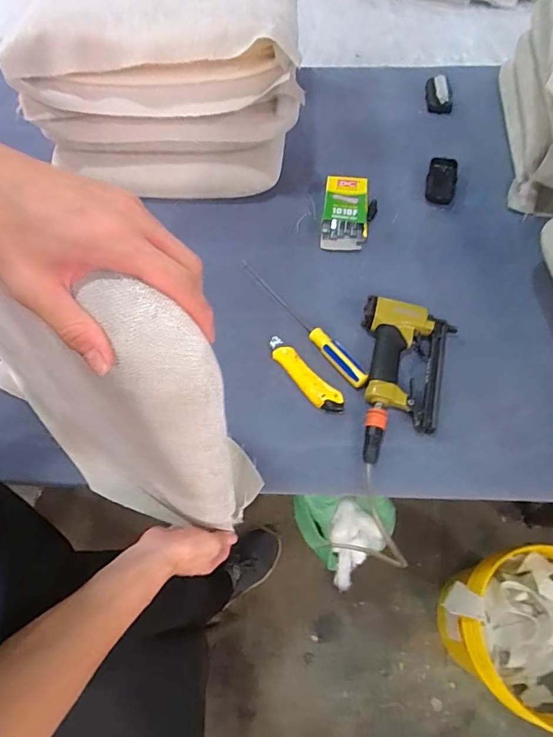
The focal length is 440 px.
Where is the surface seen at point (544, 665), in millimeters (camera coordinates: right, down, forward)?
(552, 611, 897)

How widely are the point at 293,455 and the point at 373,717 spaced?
943mm

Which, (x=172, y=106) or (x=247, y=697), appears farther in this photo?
(x=247, y=697)

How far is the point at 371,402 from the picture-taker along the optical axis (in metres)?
0.63

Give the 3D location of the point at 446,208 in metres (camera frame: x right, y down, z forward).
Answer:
(0.320, -0.300, 0.819)

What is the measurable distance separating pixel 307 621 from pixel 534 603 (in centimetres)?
57.6

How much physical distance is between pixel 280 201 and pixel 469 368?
18.11 inches

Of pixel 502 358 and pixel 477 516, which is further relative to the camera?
pixel 477 516

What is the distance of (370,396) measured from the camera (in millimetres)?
617

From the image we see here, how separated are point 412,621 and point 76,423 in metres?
1.08

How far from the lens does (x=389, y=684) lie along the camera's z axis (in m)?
1.13

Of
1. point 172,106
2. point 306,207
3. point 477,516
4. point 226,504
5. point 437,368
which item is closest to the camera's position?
point 226,504

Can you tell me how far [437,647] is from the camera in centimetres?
115.7

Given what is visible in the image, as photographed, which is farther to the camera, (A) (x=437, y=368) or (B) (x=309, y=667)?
(B) (x=309, y=667)

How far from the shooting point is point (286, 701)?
112.8cm

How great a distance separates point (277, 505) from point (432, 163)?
976mm

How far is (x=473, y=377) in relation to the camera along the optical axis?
25.78 inches

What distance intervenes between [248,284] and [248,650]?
3.338ft

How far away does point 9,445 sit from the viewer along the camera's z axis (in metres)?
0.63

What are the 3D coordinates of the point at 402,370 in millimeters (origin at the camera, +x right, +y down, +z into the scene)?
(193, 3, 666)

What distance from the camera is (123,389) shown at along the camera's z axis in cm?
29.5

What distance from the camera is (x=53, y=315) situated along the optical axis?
25.3 cm

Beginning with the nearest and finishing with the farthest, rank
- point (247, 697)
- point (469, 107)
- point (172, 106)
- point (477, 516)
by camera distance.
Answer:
point (172, 106) → point (469, 107) → point (247, 697) → point (477, 516)
